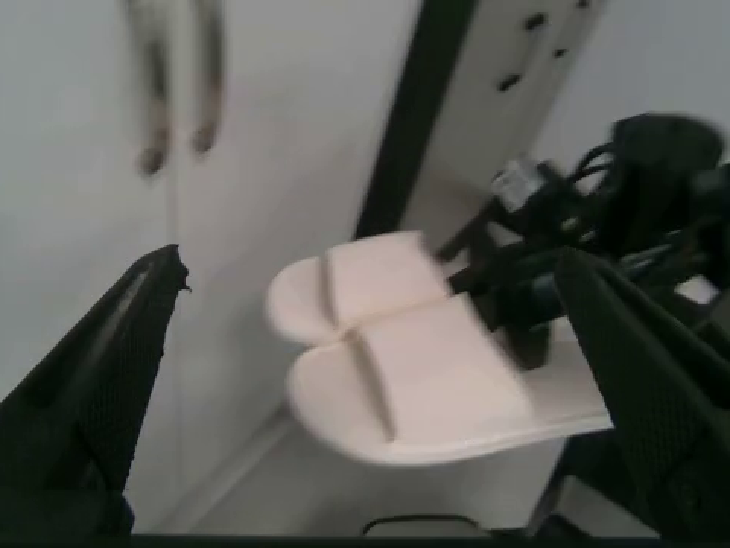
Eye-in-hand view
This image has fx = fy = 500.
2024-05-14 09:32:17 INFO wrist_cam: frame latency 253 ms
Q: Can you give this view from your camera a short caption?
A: White slippers held up near pale cabinets
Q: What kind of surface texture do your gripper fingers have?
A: They have a fine, ridged, mesh-like texture.
Q: how far away is the handles @ column 210, row 79 from the camera in this shot
[meters]
A: 0.333
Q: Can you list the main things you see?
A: White slippers, cabinet doors, handles, dark mechanical equipment, gripper fingers
Q: Let me know whether the white slippers @ column 409, row 366 is farther from the camera than 0.7 m.
A: No.
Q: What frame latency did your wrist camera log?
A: 253 ms
